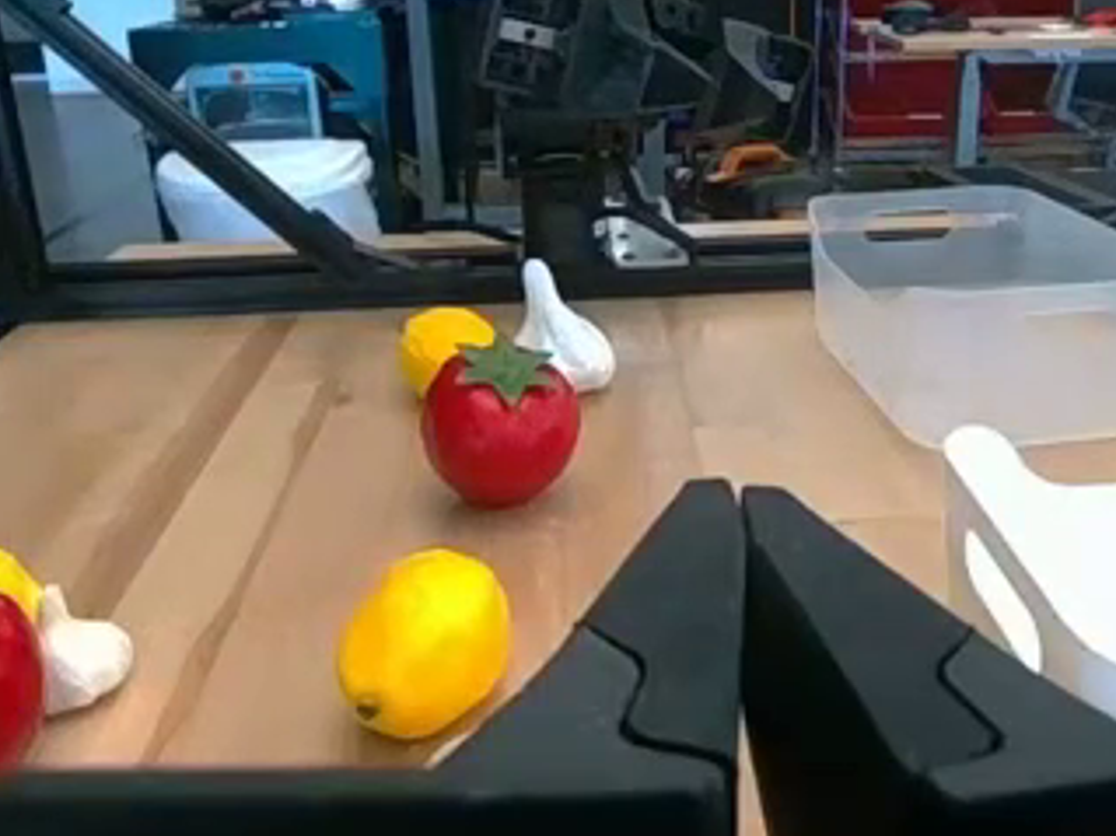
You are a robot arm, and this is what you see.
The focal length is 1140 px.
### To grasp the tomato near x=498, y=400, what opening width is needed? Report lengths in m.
0.064 m

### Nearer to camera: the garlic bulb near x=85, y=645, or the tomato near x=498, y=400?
The garlic bulb

